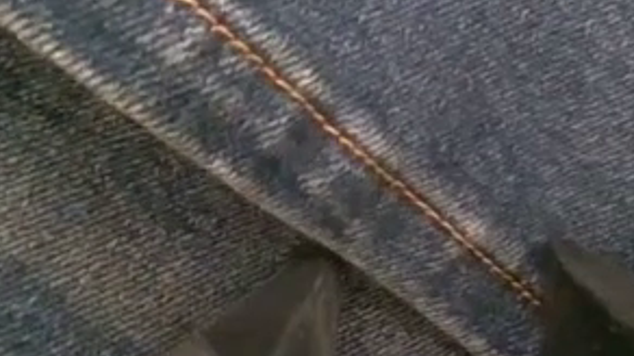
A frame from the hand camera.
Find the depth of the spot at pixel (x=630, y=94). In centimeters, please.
10.2 centimeters.
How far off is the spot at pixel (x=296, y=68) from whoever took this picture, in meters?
0.095 meters.
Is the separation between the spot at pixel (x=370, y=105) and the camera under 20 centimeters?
Yes.
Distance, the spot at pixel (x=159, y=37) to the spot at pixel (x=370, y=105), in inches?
1.1 inches.
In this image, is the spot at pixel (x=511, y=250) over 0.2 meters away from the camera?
No.
